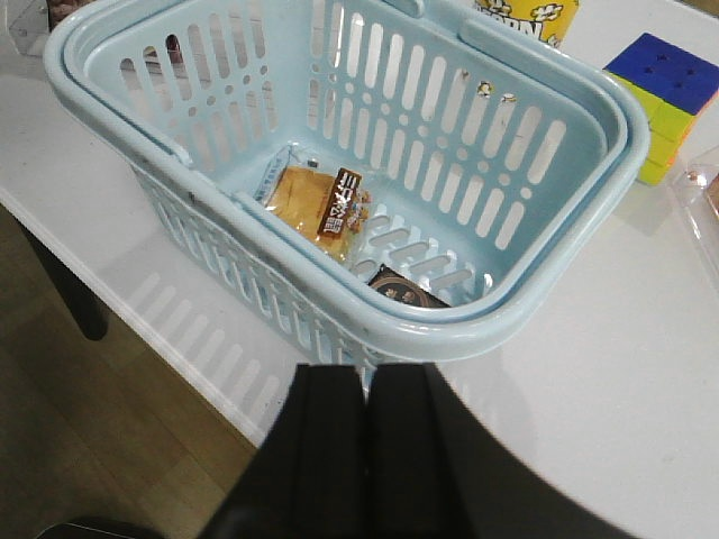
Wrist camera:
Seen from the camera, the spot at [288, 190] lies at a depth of 44.9 centimetres.
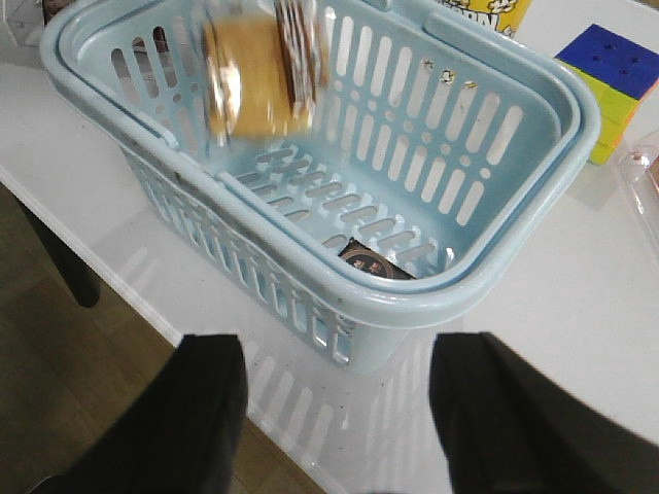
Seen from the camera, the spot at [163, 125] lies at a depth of 42.8 centimetres.
